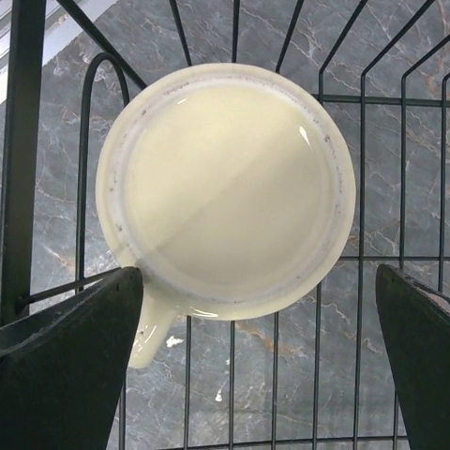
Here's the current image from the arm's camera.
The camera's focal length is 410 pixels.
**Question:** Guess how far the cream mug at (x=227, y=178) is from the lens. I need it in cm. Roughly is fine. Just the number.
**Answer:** 15

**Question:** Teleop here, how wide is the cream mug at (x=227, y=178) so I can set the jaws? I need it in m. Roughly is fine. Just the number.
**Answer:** 0.09

